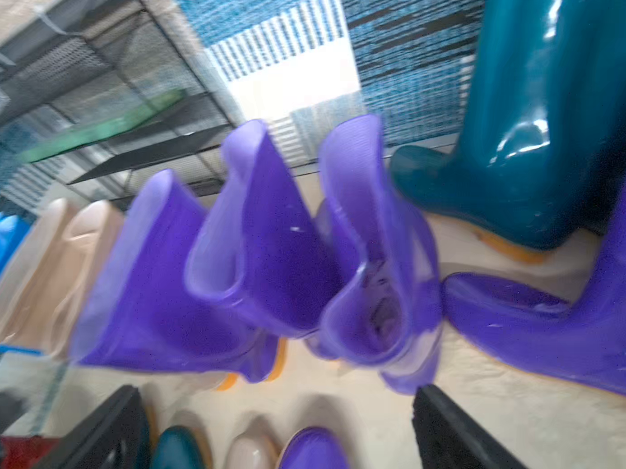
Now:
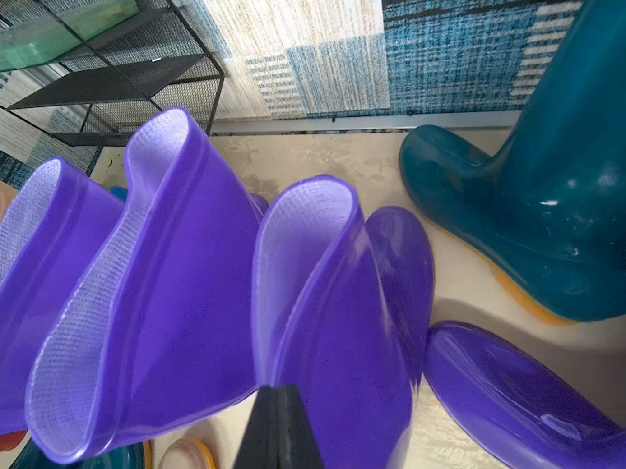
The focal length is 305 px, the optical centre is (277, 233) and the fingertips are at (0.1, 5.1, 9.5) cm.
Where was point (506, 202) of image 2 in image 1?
[470, 171]
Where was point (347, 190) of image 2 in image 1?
[370, 131]
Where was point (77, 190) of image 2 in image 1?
[179, 194]
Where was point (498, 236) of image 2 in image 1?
[471, 200]
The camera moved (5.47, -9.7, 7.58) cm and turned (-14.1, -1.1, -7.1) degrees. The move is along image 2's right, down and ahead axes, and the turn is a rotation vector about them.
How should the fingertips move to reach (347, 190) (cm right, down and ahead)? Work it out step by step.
Same point in image 1: (370, 131)
Lens distortion: small
With the camera's turn undone = (370, 131) rotated by (14.1, 1.1, 7.1) degrees = (407, 52)
Disparity in y = 52 − 190 = -138 px
Pixels from centre = 52 − 233 = -181 px
Depth = (focal length × move down − pixels from centre × move ahead) / disparity = (305 × (-9.7) − (-181) × 7.58) / (-138) = (-2958.5 − (-1371.98)) / (-138) = -1586.52 / (-138) = 11.5 cm
Right of the camera = (x − centre x) × depth / focal length = (347 − 277) × 11.5 / 305 = 2.6 cm
Down from the camera = (y − centre y) × depth / focal length = (190 − 233) × 11.5 / 305 = -1.6 cm
From the fingertips = (right, down, depth) − fingertips = (2.6, -1.6, 11.5) − (0.1, 5.1, 9.5) = (2.5, -6.7, 2.0) cm
If I closed now, would that point be between the fingertips? no
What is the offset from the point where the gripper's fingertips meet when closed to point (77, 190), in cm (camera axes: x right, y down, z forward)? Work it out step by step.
Same point in image 1: (179, 194)
Lens distortion: small
With the camera's turn undone = (179, 194) rotated by (14.1, 1.1, 7.1) degrees = (190, 102)
Disparity in x = 190 − 77 = 113 px
Pixels from centre = 190 − 277 = -87 px
Depth = (focal length × move right − pixels from centre × move ahead) / disparity = (305 × 5.47 − (-87) × 7.58) / 113 = (1668.35 − (-659.46)) / 113 = 2327.81 / 113 = 20.6 cm
Right of the camera ≈ -13.6 cm
Down from the camera ≈ -2.7 cm
From the fingertips = (right, down, depth) − fingertips = (-13.6, -2.7, 20.6) − (0.1, 5.1, 9.5) = (-13.7, -7.8, 11.1) cm
If I closed now, would that point be between the fingertips? no
